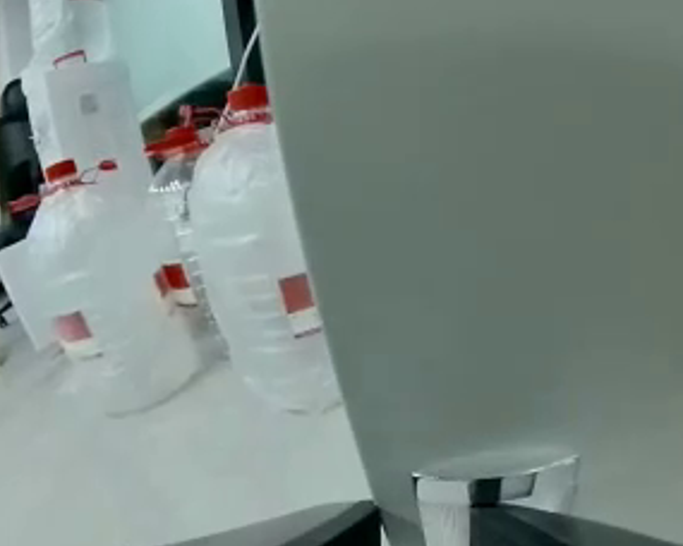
point (180, 472) range from camera (millimetres):
532
point (511, 523) to point (128, 298) straight line (millimetres):
768
proximity winner point (202, 322) vs point (511, 523):
point (511, 523)
point (274, 422) z-depth (millimetres):
597
point (128, 298) camera depth (millimetres):
689
point (267, 460) distance from lens (millimetres):
519
